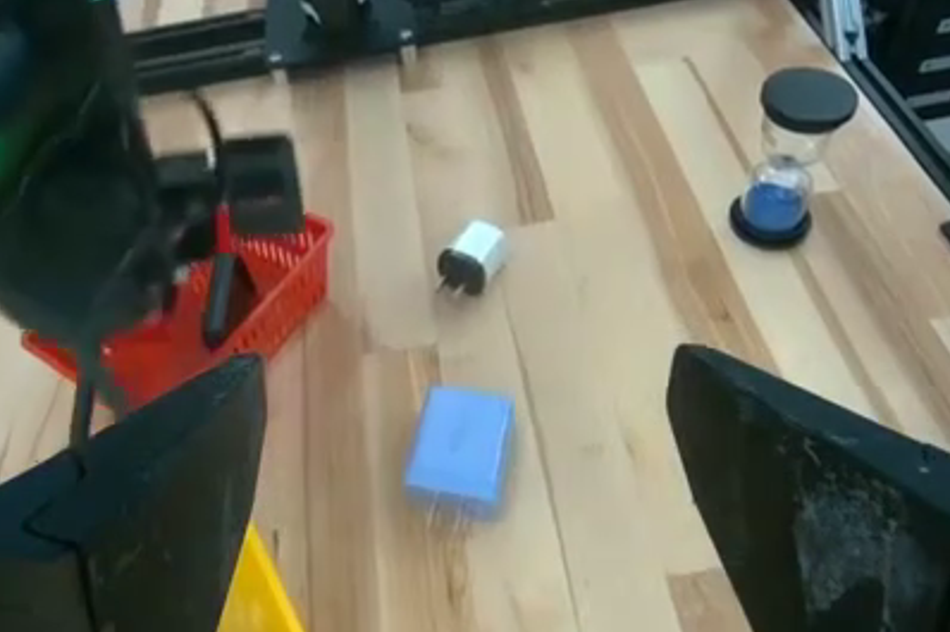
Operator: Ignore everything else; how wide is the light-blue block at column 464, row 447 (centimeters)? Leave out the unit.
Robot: 4.7
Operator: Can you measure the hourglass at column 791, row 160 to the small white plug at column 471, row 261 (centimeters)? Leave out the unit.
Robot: 18.4
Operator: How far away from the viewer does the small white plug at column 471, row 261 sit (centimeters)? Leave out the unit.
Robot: 45.0
